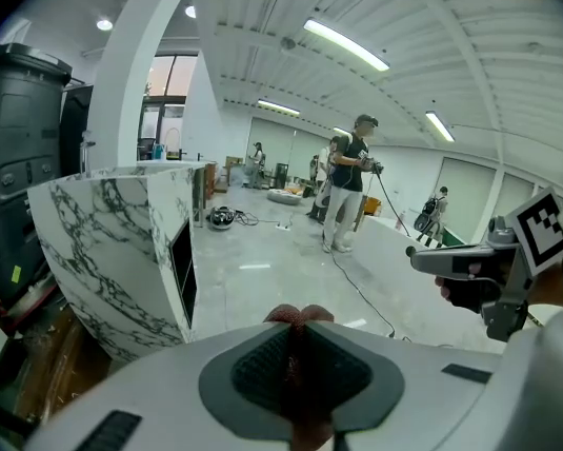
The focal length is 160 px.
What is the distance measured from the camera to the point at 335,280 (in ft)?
4.491

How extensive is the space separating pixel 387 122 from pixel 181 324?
5.288m

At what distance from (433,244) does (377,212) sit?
14.636ft

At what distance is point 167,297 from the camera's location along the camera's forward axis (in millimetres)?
393

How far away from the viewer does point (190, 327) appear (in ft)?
1.915

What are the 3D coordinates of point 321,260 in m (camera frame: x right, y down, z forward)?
(0.439, 0.387, 1.683)

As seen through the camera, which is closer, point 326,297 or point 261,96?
point 326,297

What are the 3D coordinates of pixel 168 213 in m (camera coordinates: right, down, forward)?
(-0.338, -0.042, 0.433)

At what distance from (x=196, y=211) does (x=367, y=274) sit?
2.258 m

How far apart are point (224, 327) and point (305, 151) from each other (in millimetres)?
6119

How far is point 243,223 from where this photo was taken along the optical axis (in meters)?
2.314

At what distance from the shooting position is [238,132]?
16.555ft

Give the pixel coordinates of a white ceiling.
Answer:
(270, 11)

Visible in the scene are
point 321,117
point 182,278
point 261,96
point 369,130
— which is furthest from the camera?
point 321,117

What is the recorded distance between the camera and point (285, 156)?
570.2 cm

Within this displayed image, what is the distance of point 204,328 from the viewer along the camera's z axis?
0.743 m

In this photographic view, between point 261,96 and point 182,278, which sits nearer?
point 182,278

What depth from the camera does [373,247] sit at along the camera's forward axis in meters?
1.641
